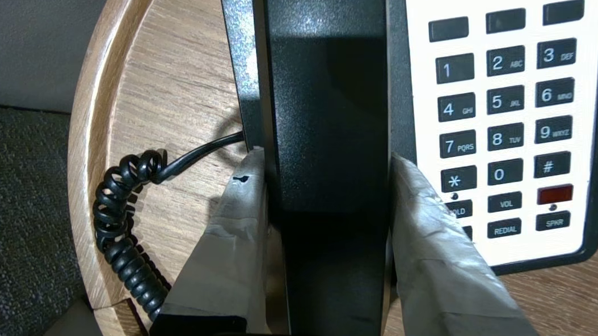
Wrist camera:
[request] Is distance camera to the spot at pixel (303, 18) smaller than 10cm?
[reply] Yes.
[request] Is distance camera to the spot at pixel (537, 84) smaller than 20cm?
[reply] Yes.
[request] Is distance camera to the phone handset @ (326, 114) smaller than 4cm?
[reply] No.
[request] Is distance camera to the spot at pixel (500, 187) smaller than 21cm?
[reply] Yes.
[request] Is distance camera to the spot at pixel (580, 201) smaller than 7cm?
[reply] No.
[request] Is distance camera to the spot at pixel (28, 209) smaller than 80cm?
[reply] Yes.
